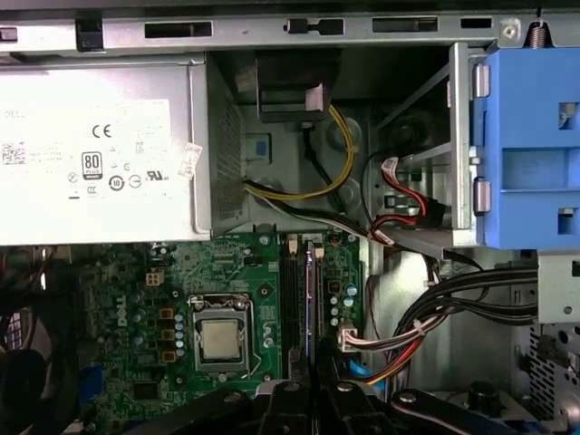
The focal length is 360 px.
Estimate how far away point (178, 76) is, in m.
0.153
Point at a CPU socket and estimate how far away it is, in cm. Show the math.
Position in the image: (222, 316)
Edges: (220, 294), (220, 372)
Apparent size = 372 - 294 = 78 px
True size ≈ 6.5 cm
Distance = focal length * true size / apparent size = 360 * 6.5 / 78 = 30.0 cm
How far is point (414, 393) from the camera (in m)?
0.100
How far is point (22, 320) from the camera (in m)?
0.214
